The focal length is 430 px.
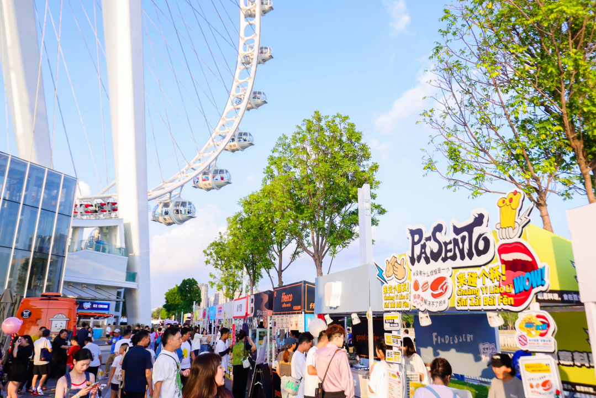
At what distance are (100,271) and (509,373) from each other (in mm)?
31185

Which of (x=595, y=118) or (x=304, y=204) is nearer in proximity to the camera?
(x=595, y=118)

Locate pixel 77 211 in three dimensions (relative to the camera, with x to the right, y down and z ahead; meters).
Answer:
(-18.47, 1.09, 36.03)

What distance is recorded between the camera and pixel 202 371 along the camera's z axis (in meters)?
2.89

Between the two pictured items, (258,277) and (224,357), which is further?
(258,277)

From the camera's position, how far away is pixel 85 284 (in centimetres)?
3020

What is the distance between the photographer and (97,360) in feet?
32.1

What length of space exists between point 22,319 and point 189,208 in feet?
82.8

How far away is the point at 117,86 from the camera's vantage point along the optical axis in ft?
105

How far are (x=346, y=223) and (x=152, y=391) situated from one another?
16160 millimetres

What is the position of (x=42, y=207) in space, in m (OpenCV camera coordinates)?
(-13.10, 0.41, 22.06)

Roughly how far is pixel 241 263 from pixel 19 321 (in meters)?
23.0

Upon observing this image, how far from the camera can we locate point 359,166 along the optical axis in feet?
66.9

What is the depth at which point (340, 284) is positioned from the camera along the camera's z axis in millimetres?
9703

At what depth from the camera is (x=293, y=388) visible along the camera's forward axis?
6.30 m

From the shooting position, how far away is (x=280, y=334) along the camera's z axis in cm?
1248

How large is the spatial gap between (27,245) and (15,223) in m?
1.33

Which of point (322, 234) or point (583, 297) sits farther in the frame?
point (322, 234)

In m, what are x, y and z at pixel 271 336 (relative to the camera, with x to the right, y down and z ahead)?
(-0.81, 4.21, 13.17)

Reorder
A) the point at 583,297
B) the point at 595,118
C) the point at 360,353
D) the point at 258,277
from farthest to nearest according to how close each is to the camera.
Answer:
the point at 258,277 → the point at 360,353 → the point at 595,118 → the point at 583,297

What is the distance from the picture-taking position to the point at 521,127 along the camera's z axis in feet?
34.7

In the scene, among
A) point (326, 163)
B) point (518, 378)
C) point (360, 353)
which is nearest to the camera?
point (518, 378)

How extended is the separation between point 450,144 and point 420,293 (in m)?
5.92
